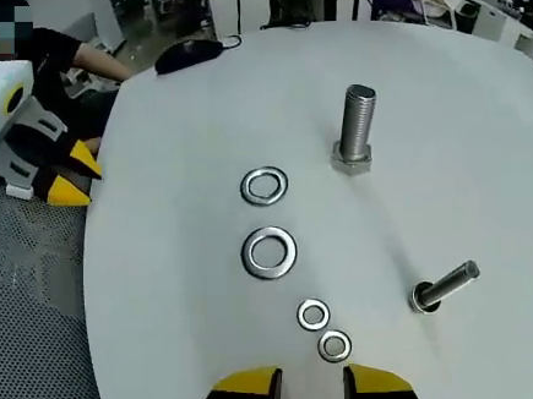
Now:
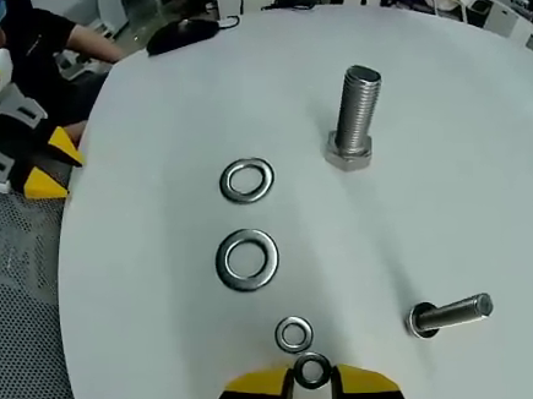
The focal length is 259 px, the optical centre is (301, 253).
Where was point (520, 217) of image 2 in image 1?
[508, 207]
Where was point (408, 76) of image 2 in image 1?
[401, 87]
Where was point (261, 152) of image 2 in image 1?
[274, 161]
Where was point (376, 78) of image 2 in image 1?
[372, 95]
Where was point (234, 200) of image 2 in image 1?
[253, 203]
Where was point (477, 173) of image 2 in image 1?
[466, 171]
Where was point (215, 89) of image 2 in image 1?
[226, 106]
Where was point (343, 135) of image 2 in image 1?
[346, 144]
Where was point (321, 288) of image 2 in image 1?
[334, 274]
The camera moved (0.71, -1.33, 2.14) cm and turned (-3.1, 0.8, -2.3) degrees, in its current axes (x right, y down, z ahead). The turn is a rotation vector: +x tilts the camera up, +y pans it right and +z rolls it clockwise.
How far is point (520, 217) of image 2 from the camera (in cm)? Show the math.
Match in image 1: (508, 207)
Lens distortion: too large to triangulate
Depth: about 15.1 cm
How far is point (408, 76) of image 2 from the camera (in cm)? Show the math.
Match in image 1: (401, 87)
Lens distortion: too large to triangulate
Depth: about 20.7 cm
